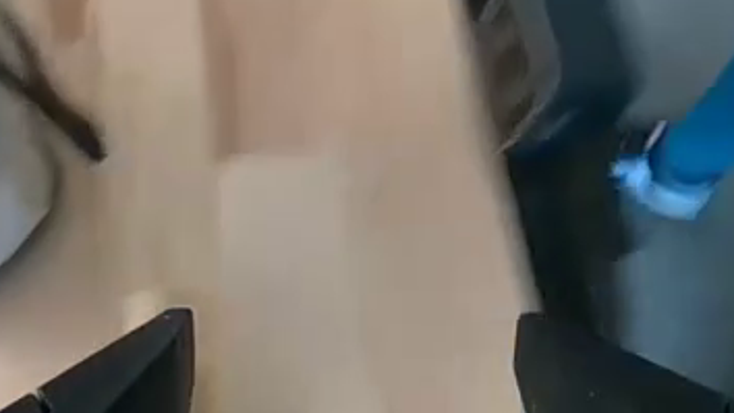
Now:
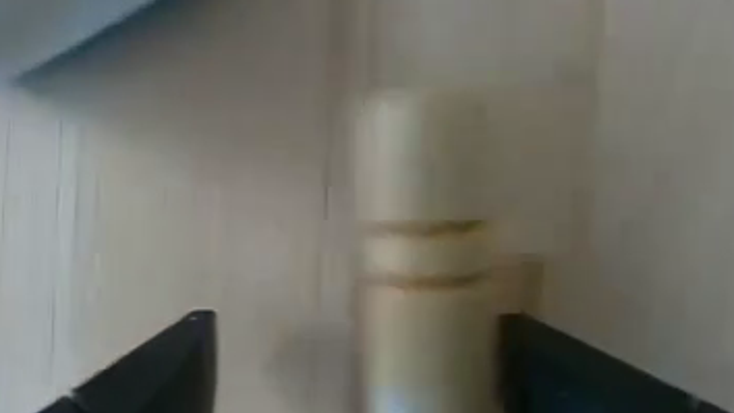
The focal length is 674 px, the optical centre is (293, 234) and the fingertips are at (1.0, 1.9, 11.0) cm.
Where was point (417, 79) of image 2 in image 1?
[148, 291]
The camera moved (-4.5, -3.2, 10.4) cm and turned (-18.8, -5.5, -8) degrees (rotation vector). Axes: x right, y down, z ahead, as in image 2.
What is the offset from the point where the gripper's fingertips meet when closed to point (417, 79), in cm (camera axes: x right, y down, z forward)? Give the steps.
In image 1: (148, 291)
Lens distortion: small
With the camera's turn undone = (148, 291) rotated by (18.8, 5.5, 8) degrees = (221, 51)
Disparity in x = 221 - 417 = -196 px
Pixels from centre = 221 - 293 = -72 px
Depth = (focal length × move right - pixels from centre × move ahead) / disparity = (674 × (-4.5) - (-72) × 10.4) / (-196) = (-3033 - (-748.8)) / (-196) = -2284.2 / (-196) = 11.7 cm
Right of the camera = (x - centre x) × depth / focal length = (417 - 293) × 11.7 / 674 = 2.2 cm
Down from the camera = (y - centre y) × depth / focal length = (79 - 234) × 11.7 / 674 = -2.7 cm
From the fingertips = (right, down, depth) - fingertips = (2.2, -2.7, 11.7) - (1.0, 1.9, 11.0) = (1.2, -4.6, 0.7) cm
Between the fingers? no
